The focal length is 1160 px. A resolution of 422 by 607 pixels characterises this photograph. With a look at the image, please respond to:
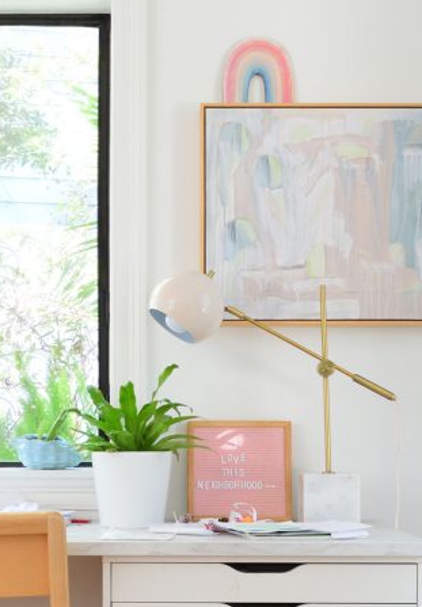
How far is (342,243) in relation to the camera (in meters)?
3.02

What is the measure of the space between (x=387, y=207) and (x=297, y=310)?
35cm

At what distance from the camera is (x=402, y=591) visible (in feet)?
8.28

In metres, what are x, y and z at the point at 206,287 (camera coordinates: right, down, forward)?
(-0.01, -0.04, 2.70)

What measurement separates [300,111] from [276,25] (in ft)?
0.79

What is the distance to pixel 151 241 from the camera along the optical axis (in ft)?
9.92

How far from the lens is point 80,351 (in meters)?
3.16

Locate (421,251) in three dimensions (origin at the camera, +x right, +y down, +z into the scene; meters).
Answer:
(0.53, -0.13, 3.03)

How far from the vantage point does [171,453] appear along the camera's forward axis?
2823 mm

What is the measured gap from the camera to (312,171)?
9.92 ft

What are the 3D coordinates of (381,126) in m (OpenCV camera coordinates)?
(0.43, -0.45, 3.04)

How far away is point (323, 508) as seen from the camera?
9.28 feet

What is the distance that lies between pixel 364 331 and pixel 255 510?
539 mm

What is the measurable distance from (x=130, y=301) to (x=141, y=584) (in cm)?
80

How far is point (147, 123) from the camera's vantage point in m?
3.03

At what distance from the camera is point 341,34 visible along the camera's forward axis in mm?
3076

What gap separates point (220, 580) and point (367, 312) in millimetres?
854

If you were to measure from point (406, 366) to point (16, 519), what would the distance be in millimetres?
1213
